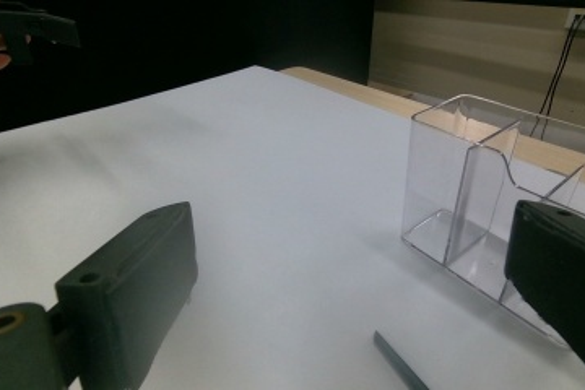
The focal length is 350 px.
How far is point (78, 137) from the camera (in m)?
0.463
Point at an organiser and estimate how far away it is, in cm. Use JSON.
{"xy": [496, 155], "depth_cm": 18.1}
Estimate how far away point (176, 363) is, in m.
0.203
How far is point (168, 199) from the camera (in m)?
0.338
